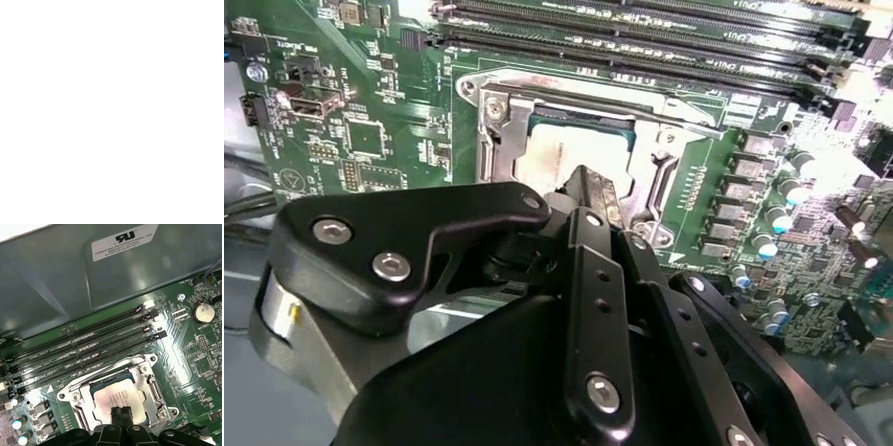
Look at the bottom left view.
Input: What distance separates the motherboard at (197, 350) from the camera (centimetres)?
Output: 19.7cm.
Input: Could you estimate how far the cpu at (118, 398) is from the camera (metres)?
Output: 0.179m.
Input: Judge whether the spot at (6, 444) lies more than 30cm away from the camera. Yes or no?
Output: No.
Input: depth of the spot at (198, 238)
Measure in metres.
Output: 0.113m.
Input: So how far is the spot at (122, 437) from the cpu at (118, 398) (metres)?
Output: 0.075m.
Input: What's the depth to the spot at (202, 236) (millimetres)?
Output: 114mm.
